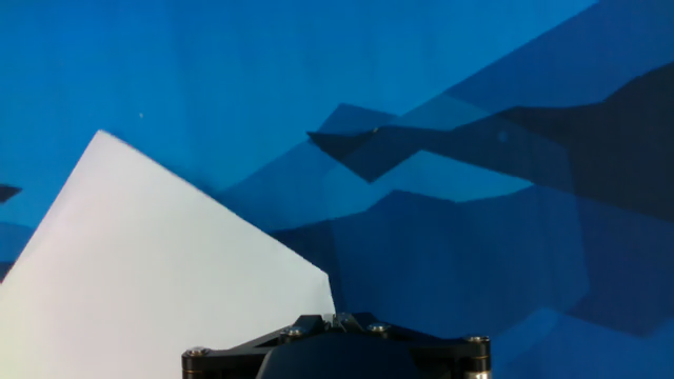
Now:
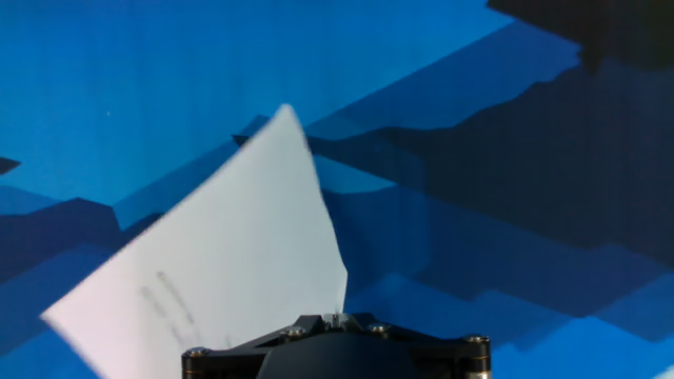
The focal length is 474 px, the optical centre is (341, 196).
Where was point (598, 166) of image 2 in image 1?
out of view
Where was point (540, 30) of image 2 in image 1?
out of view
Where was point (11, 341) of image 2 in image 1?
out of view
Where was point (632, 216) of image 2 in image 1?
out of view
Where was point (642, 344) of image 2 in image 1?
out of view
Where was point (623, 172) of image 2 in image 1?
out of view
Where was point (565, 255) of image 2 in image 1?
out of view
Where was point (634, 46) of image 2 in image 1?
out of view
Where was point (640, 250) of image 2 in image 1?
out of view
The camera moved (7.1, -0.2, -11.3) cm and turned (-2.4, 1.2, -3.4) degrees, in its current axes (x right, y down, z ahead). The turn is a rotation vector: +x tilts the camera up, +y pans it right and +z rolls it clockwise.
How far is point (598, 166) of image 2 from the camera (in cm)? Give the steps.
Match in image 1: out of view, so can't triangulate
Depth ≈ 45.7 cm
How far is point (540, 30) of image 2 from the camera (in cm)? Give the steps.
Match in image 1: out of view, so can't triangulate
Depth ≈ 43.7 cm
